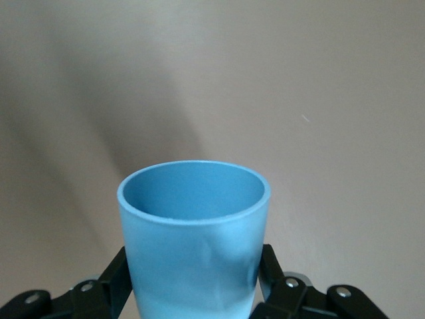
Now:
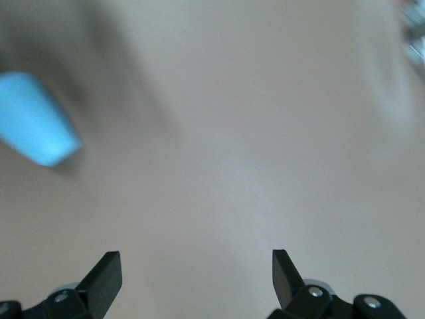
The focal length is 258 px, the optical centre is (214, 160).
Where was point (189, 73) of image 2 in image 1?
[221, 106]
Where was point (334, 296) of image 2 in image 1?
on the gripper
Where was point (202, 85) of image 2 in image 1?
[237, 120]
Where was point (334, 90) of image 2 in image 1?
[416, 120]
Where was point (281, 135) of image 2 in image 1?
[346, 183]
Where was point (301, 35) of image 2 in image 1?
[367, 52]
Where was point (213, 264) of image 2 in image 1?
out of view
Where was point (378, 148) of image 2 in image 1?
out of view
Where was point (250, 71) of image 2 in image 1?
[301, 100]
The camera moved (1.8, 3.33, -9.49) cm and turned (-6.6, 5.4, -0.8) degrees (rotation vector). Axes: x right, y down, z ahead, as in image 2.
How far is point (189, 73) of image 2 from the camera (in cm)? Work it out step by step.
In image 1: (221, 106)
Lens distortion: small
With the camera's turn undone = (221, 106) rotated by (6.6, -5.4, 0.8) degrees = (197, 74)
Shift in x = 197 - 189 = 8 px, too small to triangulate
Depth by eye ≈ 37.5 cm
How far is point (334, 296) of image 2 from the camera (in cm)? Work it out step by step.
In image 1: it moves with the camera, so can't triangulate
Depth by eye ≈ 10.6 cm
